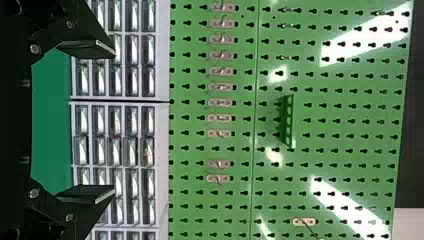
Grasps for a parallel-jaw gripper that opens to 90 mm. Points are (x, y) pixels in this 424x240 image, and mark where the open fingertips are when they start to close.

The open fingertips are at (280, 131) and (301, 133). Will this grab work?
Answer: Yes

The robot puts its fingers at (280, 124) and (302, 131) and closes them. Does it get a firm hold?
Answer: Yes

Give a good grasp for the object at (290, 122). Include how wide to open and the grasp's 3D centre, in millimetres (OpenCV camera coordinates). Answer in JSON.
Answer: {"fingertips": [[280, 119], [302, 118]], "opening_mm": 69, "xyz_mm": [241, -10, 663]}

